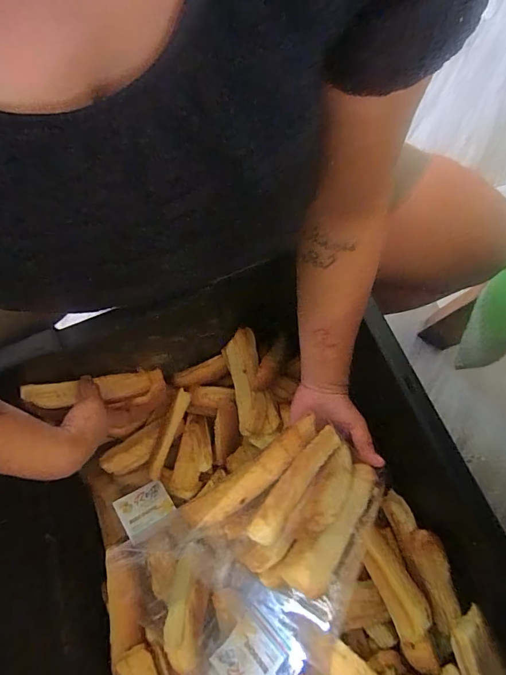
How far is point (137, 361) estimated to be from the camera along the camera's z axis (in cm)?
51.1

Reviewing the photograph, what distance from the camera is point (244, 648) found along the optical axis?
17.45 inches

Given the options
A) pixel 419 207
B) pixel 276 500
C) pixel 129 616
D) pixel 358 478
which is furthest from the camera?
pixel 129 616

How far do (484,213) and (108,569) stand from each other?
0.614m

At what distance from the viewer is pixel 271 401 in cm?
56.2

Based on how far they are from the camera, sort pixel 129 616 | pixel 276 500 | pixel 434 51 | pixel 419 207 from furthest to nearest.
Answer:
pixel 129 616, pixel 419 207, pixel 276 500, pixel 434 51

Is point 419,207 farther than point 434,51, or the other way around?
point 419,207

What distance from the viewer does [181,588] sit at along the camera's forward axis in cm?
50.3

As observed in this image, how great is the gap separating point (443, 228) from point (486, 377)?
0.520m

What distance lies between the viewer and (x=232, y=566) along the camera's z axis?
1.784 feet

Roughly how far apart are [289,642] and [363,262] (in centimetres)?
40.2

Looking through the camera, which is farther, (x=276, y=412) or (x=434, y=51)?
(x=276, y=412)

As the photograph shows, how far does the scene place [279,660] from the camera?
0.419 meters

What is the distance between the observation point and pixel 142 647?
477mm

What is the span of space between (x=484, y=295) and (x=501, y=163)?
0.737 metres

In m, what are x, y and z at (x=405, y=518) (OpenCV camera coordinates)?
(0.175, 0.207, 0.467)

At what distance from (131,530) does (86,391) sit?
8.62 inches

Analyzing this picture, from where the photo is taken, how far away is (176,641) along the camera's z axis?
464 mm

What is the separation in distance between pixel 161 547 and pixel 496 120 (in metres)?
1.132

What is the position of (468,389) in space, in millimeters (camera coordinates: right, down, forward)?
(446, 107, 844)

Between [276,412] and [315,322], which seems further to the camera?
[276,412]

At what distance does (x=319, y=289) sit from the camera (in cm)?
38.6

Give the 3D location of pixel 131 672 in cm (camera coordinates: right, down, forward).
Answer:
(-13.7, 37.9, 46.1)
